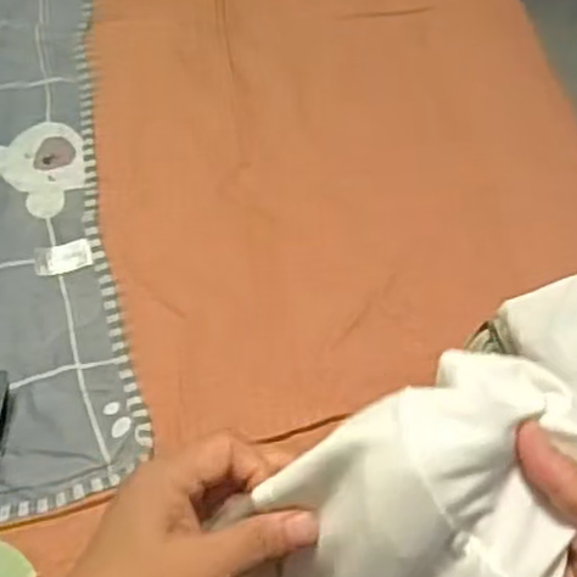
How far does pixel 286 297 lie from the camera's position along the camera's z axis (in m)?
1.055

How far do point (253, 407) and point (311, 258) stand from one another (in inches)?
8.57

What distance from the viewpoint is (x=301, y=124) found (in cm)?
124.7

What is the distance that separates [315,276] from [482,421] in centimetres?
72.9

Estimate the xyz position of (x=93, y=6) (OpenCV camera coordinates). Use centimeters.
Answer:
(-32.6, -47.0, 139.1)

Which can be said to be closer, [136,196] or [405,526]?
[405,526]

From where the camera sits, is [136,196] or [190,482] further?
[136,196]

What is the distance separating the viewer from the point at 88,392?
96.3cm

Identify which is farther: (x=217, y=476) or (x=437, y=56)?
(x=437, y=56)

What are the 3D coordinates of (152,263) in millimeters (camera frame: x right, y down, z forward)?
(-171, -32, 1073)

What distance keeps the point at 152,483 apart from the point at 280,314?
0.662 meters

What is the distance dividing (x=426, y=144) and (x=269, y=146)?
8.87 inches

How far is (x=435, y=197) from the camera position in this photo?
112.1cm

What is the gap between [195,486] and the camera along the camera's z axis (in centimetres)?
38.6

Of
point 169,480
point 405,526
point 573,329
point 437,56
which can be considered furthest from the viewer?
point 437,56

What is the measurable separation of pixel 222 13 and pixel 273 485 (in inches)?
46.14

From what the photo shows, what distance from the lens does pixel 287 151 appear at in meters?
1.209

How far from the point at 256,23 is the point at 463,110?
1.326 feet

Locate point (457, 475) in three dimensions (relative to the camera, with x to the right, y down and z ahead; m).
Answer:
(0.067, 0.074, 0.344)

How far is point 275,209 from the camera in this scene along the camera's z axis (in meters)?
1.139

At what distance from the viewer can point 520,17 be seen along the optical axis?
142.3 centimetres

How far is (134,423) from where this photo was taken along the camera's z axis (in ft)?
3.067

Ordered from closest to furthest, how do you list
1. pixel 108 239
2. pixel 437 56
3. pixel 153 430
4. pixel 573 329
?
pixel 573 329 < pixel 153 430 < pixel 108 239 < pixel 437 56
